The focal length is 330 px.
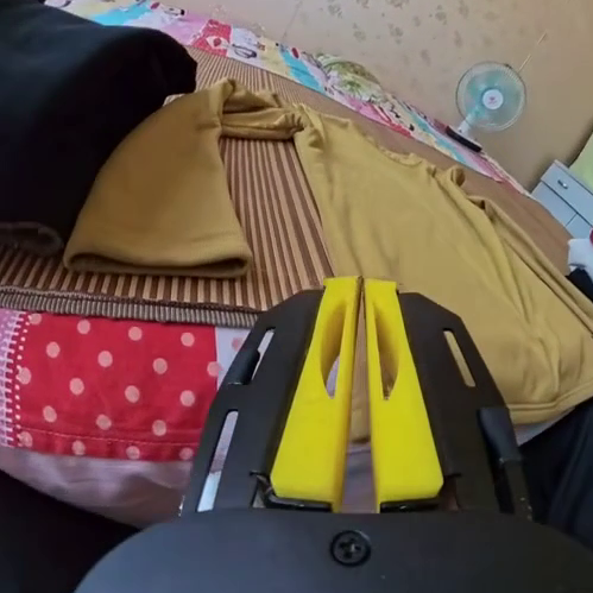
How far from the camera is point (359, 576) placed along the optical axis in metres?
0.04

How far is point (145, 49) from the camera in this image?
24.3 cm

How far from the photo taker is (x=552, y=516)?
285 mm

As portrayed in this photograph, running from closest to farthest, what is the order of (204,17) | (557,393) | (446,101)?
(557,393), (204,17), (446,101)

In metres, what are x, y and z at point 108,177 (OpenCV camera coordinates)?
(-0.149, -0.088, 0.233)

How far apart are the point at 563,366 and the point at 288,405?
0.41 meters

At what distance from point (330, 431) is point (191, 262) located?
0.16 m

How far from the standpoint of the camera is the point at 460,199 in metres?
0.53

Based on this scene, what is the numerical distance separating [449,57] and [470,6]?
0.959 feet

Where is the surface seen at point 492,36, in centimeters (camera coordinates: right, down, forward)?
(92.4, -133.4, 117.6)

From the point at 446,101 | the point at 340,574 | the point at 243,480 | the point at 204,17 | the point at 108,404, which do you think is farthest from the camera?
the point at 446,101

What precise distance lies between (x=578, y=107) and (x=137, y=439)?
8.519 feet

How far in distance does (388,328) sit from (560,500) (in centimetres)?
43.2

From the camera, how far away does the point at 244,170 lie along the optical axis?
35.2 centimetres

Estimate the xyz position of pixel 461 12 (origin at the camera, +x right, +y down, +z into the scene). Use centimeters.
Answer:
(71.5, -136.8, 110.6)

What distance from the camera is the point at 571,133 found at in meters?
1.57

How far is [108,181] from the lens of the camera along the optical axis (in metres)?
0.23

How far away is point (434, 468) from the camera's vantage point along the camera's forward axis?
0.06 metres

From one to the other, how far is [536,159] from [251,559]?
98.02 inches

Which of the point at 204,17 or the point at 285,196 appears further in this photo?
the point at 204,17

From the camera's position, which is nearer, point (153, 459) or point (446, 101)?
point (153, 459)

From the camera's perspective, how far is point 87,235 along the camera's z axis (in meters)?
0.19
